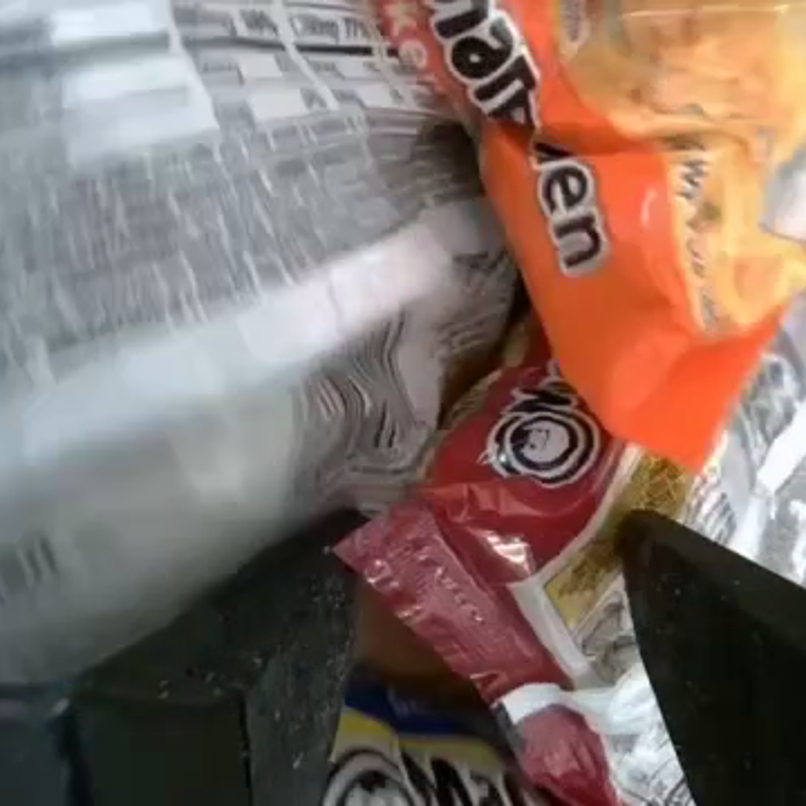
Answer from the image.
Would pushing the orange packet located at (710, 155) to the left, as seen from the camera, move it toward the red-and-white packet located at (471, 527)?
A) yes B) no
A

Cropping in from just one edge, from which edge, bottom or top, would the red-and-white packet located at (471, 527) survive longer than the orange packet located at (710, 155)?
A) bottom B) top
B

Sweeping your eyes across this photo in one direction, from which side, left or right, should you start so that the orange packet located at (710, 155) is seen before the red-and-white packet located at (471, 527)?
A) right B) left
A

